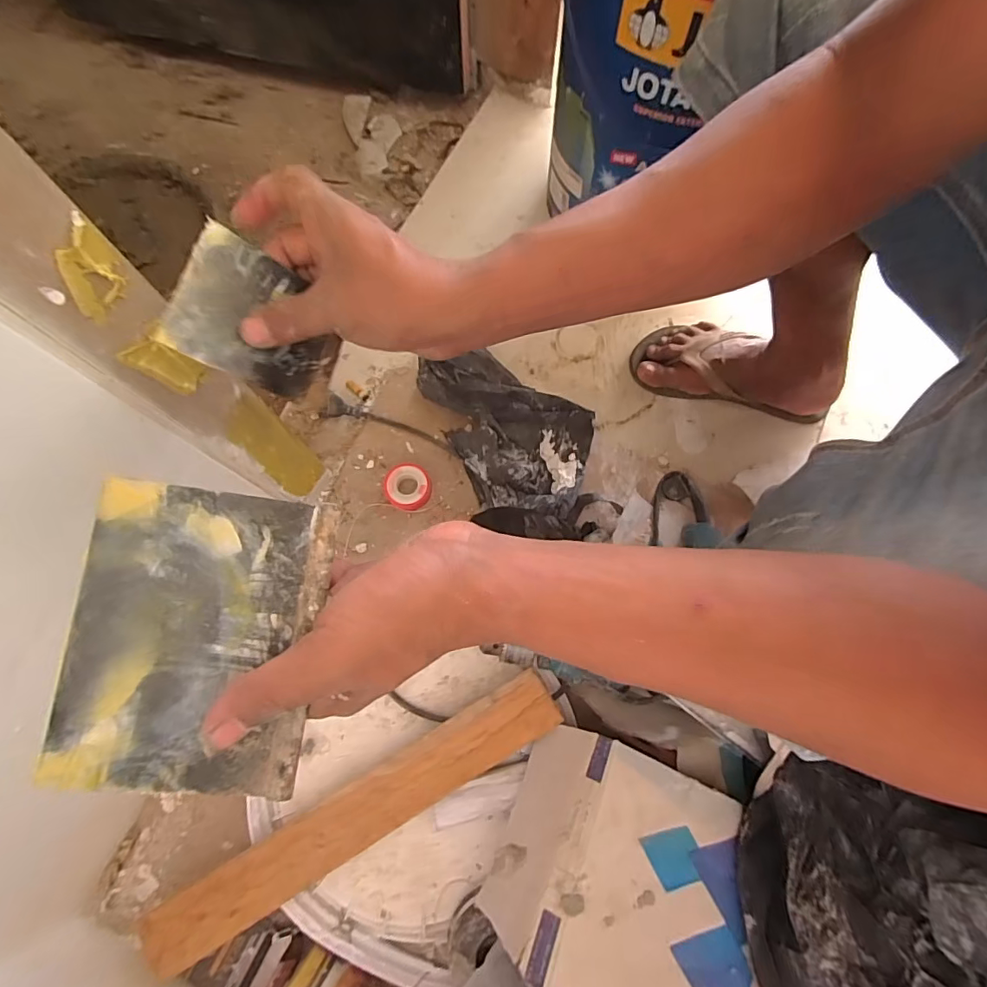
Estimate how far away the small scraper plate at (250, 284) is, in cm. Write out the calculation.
Edges: (179, 278), (337, 358)
True span ≈ 10.4 cm
Span in the image = √((337 − 179)² + (358 − 278)²) = 177 px
Focal length ≈ 490 px
Depth = focal length × true span ÷ span in the image = 490 × 10.4 ÷ 177 = 28.8 cm
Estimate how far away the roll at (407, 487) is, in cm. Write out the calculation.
Edges: (383, 487), (432, 487)
True span ≈ 5.9 cm
Span in the image = 432 − 383 = 49 px
Depth = focal length × true span ÷ span in the image = 490 × 5.9 ÷ 49 = 59.0 cm
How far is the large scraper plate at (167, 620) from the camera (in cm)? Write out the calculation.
Edges: (212, 490), (163, 793)
True span ≈ 12.3 cm
Span in the image = √((212 − 163)² + (793 − 490)²) = 307 px
Depth = focal length × true span ÷ span in the image = 490 × 12.3 ÷ 307 = 19.6 cm
